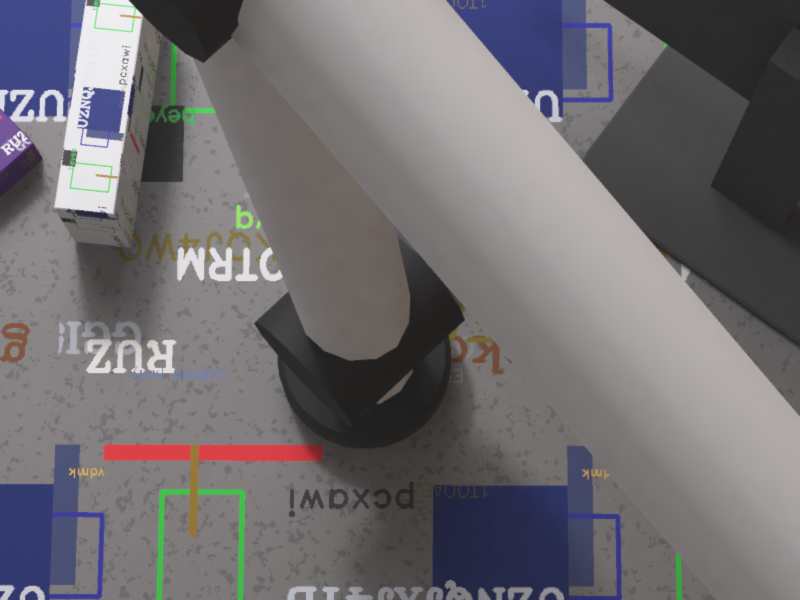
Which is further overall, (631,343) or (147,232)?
(147,232)

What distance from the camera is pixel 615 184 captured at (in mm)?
1545

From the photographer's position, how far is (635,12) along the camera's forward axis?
1.43 m

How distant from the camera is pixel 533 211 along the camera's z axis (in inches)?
31.06

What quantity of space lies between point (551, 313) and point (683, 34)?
0.65 m

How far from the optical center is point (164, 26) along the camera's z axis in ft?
2.69

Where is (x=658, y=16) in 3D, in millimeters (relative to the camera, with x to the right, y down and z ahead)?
(162, -178, 1414)

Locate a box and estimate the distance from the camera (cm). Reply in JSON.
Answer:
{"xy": [108, 123], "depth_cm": 147.4}

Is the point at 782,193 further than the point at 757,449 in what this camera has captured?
Yes

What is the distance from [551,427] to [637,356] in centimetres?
72.9

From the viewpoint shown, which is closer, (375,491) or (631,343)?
(631,343)

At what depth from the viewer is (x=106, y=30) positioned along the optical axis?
4.882 ft

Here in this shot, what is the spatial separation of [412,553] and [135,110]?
1.144 feet

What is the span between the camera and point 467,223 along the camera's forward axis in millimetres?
790

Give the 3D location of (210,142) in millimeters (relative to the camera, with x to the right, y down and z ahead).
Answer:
(-132, -109, 1565)

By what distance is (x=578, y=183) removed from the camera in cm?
79.9

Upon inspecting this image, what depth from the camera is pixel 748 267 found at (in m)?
1.53

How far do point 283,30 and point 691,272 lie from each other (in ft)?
2.62
